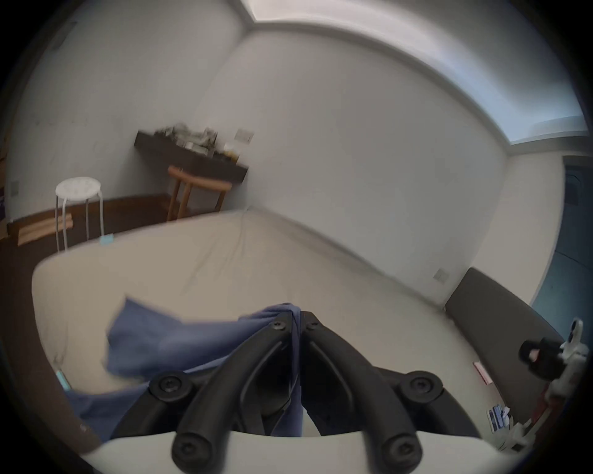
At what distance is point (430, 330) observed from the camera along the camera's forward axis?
0.753 metres

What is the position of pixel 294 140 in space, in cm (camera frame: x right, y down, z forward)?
(-1.9, -78.3, 128.0)

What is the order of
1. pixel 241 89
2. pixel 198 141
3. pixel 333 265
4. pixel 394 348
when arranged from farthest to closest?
pixel 241 89 > pixel 198 141 > pixel 333 265 > pixel 394 348

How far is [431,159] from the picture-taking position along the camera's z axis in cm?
107.3

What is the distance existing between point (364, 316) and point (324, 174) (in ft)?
3.429

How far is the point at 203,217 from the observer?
75.5cm

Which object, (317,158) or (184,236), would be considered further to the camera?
(317,158)

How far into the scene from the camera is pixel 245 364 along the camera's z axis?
2.25 inches

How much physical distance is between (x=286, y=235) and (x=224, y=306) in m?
0.723

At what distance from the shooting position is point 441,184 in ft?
3.605

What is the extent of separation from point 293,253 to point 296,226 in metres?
0.491

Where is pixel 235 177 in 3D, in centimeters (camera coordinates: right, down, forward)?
(-49.4, -48.3, 131.0)

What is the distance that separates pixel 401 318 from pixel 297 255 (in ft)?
2.170

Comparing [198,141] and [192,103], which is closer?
[198,141]

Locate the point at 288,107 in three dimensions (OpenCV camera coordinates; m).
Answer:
(-0.066, -1.099, 1.213)

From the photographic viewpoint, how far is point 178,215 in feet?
2.802

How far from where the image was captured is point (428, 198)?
1.156 meters

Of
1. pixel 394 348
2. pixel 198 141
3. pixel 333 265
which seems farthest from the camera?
pixel 198 141

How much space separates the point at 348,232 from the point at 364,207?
229 mm

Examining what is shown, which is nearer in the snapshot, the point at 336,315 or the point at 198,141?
the point at 336,315

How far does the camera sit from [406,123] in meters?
1.050

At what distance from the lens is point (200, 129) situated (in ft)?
4.572

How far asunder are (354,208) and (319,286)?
2.683ft
